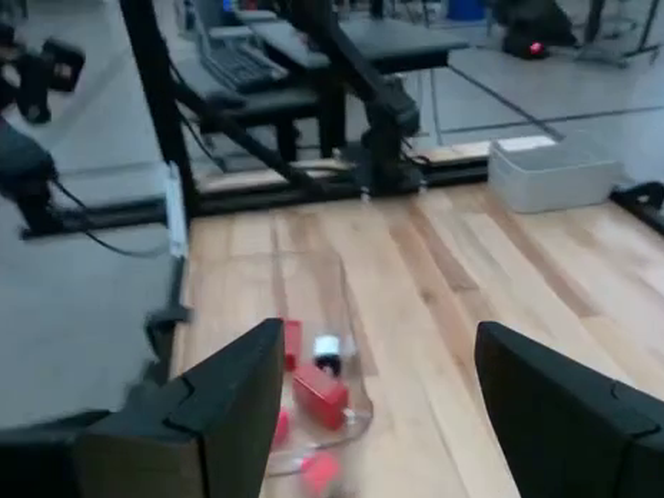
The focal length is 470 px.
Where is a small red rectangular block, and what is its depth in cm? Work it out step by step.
Pixel: (319, 391)
Edge pixels: (295, 373), (342, 412)
Size in pixels = √((342 − 295)² + (412 − 373)²) = 61 px
Physical size ≈ 6.0 cm
Depth = focal length × physical size ÷ size in pixels = 470 × 6.0 ÷ 61 = 46.2 cm
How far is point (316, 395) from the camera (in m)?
0.445
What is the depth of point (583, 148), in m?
0.843
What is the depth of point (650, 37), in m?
5.178
